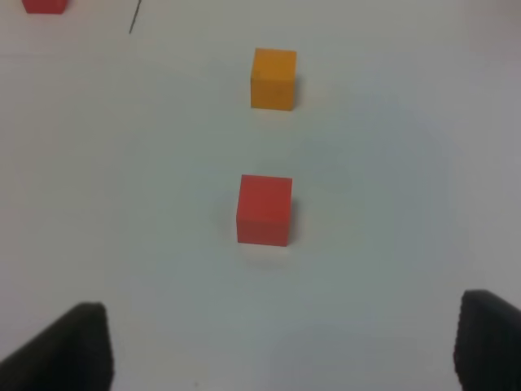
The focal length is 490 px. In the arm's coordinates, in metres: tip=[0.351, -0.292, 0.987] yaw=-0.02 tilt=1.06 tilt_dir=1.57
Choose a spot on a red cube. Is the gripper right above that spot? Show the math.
Red cube: at (265, 209)
Going straight down, the gripper lands: below the picture
Gap right in the picture ≈ 0.003 m
Gap up in the picture ≈ 0.168 m
Picture right, in the arm's axes = (cos(yaw), sin(yaw)) = (cos(-0.02), sin(-0.02)) = (1.000, -0.020)
Picture up, in the arm's axes = (-sin(yaw), cos(yaw)) = (0.020, 1.000)
Move = gap right × picture right + gap up × picture up = 0.003 × (1.000, -0.020) + 0.168 × (0.020, 1.000) = (0.006, 0.168) m
New position = tip + move = (0.351, -0.292) + (0.006, 0.168) = (0.357, -0.124) m
Distance to move = √(0.006² + 0.168²) = 0.168 m
Lined up (within 0.02 m)? 0.168 ≥ 0.02, so no
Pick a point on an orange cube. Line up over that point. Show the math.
Orange cube: at (275, 77)
Going straight down, the gripper lands: below the picture
Gap right in the picture ≈ 0.015 m
Gap up in the picture ≈ 0.311 m
Picture right, in the arm's axes = (cos(yaw), sin(yaw)) = (cos(-0.02), sin(-0.02)) = (1.000, -0.020)
Picture up, in the arm's axes = (-sin(yaw), cos(yaw)) = (0.020, 1.000)
Move = gap right × picture right + gap up × picture up = 0.015 × (1.000, -0.020) + 0.311 × (0.020, 1.000) = (0.021, 0.311) m
New position = tip + move = (0.351, -0.292) + (0.021, 0.311) = (0.372, 0.019) m
Distance to move = √(0.021² + 0.311²) = 0.312 m
Lined up already (within 0.02 m)? 0.312 ≥ 0.02, so no
